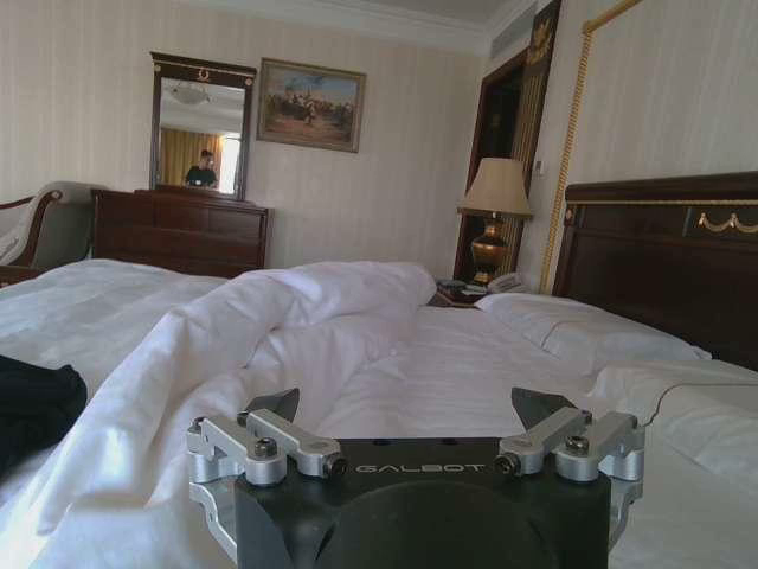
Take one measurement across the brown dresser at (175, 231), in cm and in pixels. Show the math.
Real size ≈ 114.1 cm
Opposite edges: (93, 221), (266, 243)
Size in the image = √((266 - 93)² + (243 - 221)²) = 174 px
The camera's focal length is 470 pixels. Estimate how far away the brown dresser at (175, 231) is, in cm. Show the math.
Distance from the camera = focal length × real size / size in the image = 470 × 114.1 / 174 = 308.2 cm
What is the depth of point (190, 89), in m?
3.417
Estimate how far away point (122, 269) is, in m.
1.697
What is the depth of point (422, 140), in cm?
378.5
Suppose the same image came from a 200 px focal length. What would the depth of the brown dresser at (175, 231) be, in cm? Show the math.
Distance from the camera = focal length × real size / size in the image = 200 × 114.1 / 174 = 131.1 cm
